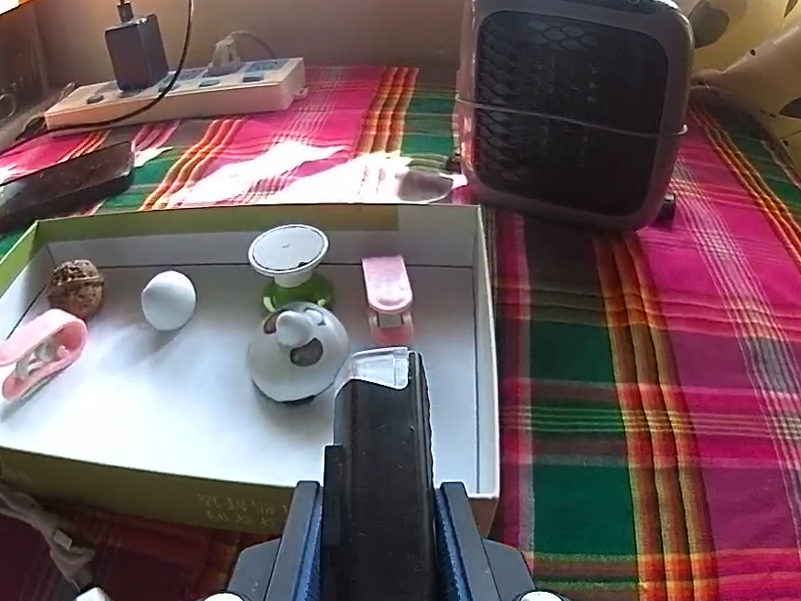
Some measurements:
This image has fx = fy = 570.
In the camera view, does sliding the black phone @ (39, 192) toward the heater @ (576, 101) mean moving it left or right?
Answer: Right.
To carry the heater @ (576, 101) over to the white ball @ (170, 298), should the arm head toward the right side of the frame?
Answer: No.
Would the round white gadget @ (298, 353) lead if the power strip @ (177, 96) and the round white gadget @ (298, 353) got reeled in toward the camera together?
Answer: Yes.
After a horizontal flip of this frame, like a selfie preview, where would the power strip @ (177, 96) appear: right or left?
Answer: Right.
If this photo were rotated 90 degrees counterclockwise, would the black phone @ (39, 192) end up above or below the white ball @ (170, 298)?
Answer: Below.
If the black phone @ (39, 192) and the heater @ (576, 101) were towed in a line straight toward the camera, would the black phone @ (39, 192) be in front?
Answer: No.
